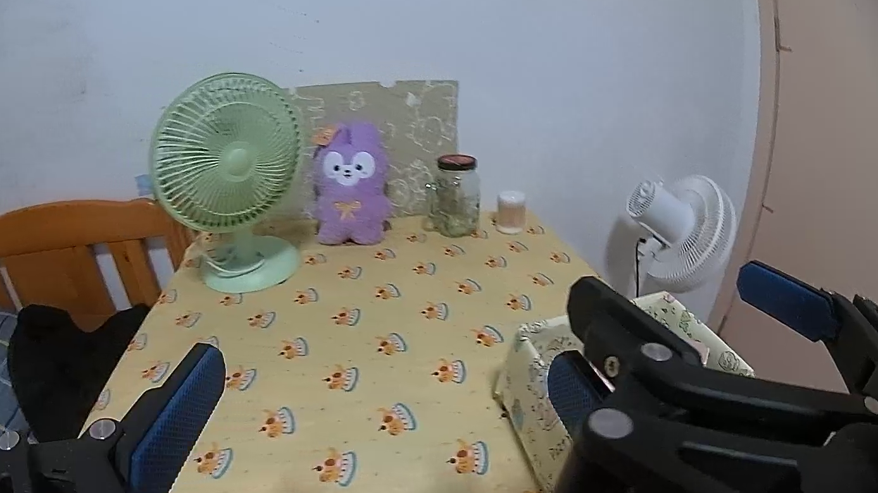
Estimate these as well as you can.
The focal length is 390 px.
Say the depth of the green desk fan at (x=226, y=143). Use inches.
It's roughly 17.8 in from the lens.
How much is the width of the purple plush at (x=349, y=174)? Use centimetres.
Probably around 12.4 cm.
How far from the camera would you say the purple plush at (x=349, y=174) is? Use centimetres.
Depth: 68.2 cm.
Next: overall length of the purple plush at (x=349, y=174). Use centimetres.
Around 22.5 cm long.
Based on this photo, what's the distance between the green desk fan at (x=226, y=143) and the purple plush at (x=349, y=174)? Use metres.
Approximately 0.268 m.
